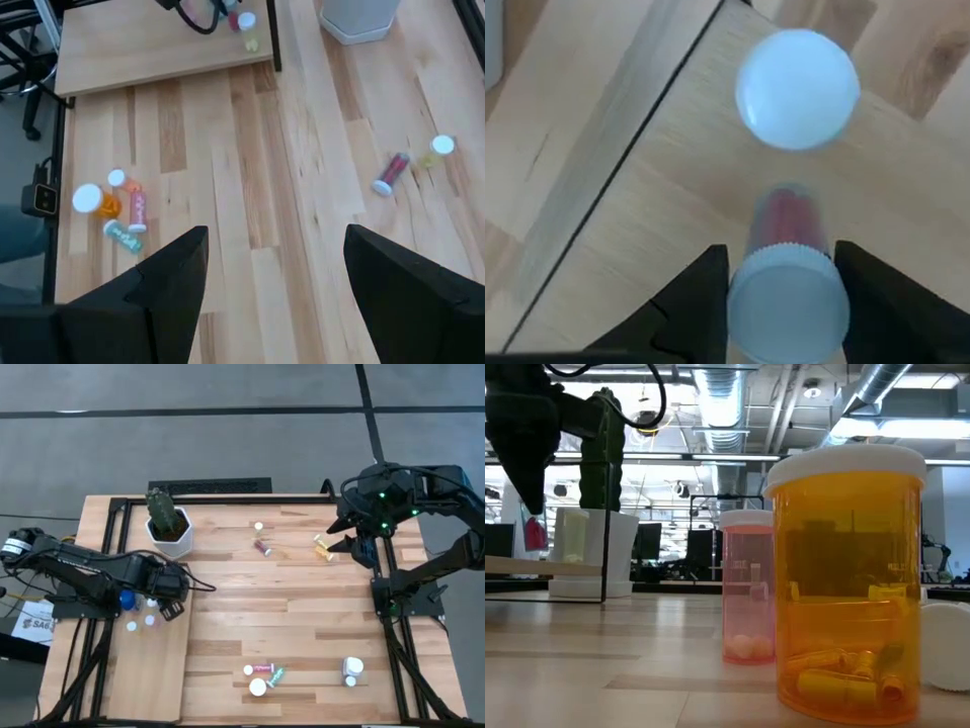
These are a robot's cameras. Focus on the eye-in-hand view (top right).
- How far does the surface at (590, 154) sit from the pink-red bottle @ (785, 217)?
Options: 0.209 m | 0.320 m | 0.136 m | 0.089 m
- 0.136 m
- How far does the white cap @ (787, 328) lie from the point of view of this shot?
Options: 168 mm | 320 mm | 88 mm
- 88 mm
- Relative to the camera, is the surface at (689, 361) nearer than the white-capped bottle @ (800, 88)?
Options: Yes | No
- Yes
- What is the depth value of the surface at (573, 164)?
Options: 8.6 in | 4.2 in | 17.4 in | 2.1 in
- 8.6 in
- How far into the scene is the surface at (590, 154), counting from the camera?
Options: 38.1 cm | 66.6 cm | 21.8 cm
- 21.8 cm
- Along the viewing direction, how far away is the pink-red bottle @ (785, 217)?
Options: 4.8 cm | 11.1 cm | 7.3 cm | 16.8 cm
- 11.1 cm
